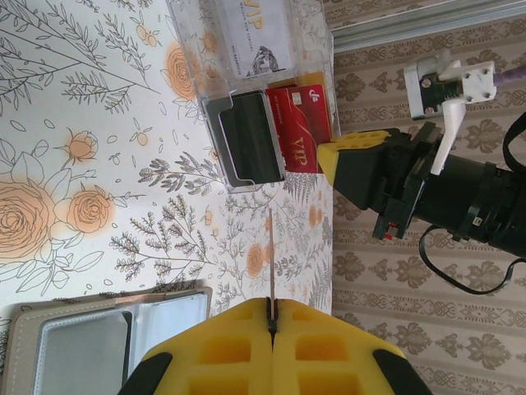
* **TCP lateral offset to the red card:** Right by 3 centimetres.
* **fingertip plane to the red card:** 24 centimetres.
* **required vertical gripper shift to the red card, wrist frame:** Up by 2 centimetres.
